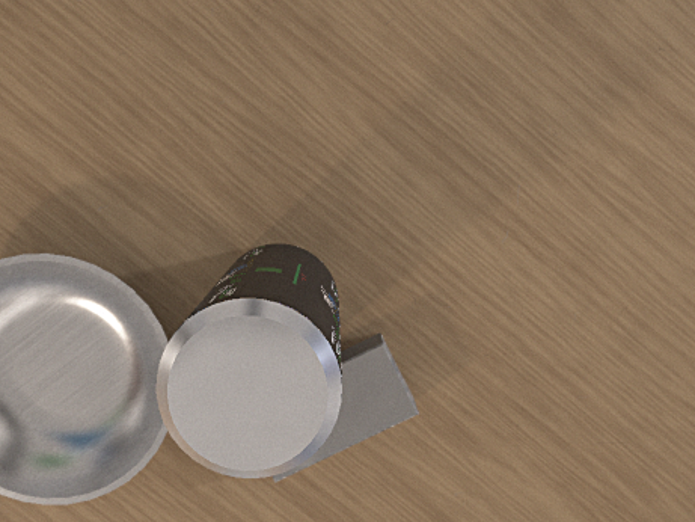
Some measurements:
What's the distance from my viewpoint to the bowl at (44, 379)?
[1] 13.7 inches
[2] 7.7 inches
1
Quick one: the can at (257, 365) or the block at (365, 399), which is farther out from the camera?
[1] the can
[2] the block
2
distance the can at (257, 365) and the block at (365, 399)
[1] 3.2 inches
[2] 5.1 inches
2
